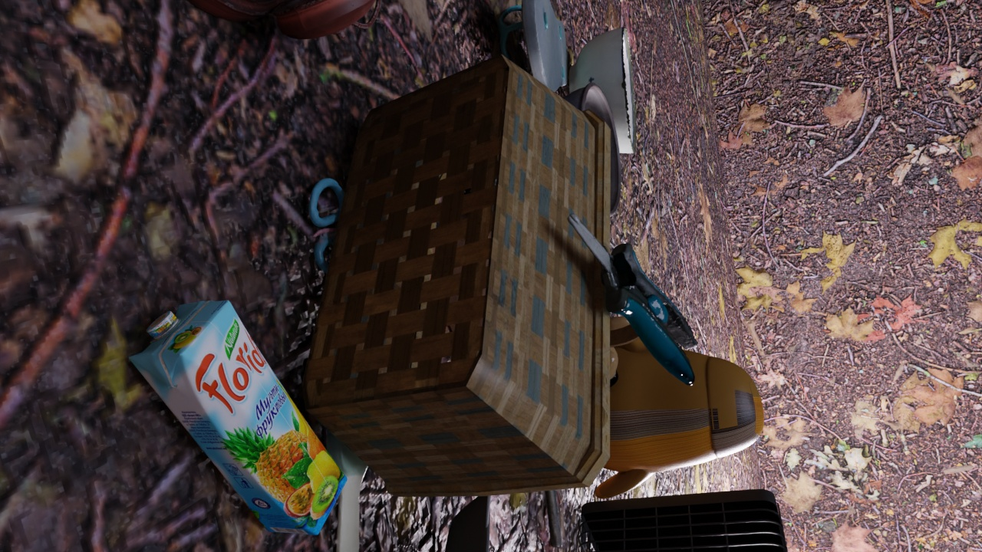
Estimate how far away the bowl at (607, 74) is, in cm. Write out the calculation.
Endpoints: (614, 29), (622, 153)
True size ≈ 15.7 cm
Size in the image = √((622 - 614)² + (153 - 29)²) = 124 px
Focal length ≈ 700 px
Depth = focal length · true size / size in the image = 700 · 15.7 / 124 = 88.6 cm
